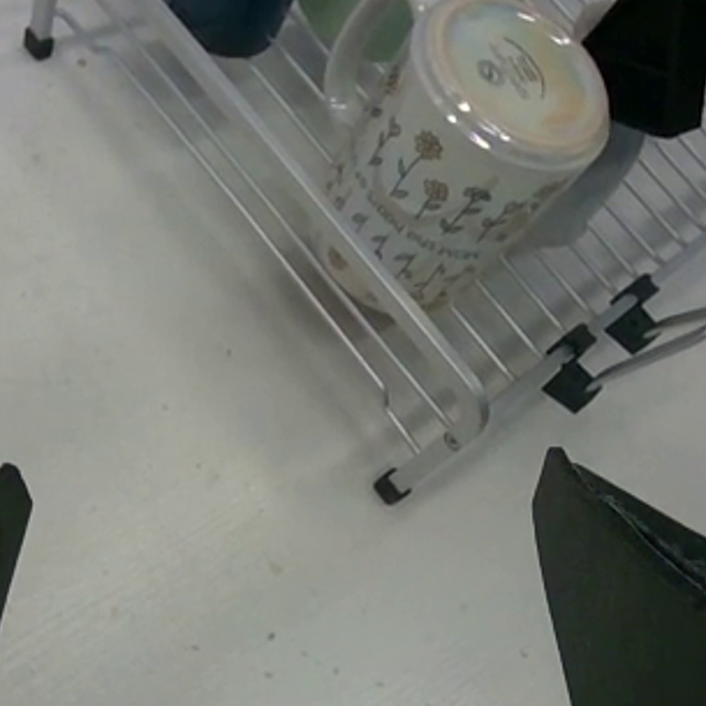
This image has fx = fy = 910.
**Question:** Swinging the camera left or right would put the floral mug closer to the centre of view. Which is it?
**Answer:** right

**Question:** Which side edge of the image, right or left, would the floral mug reach first if pushed sideways along the shortest route out?
**Answer:** right

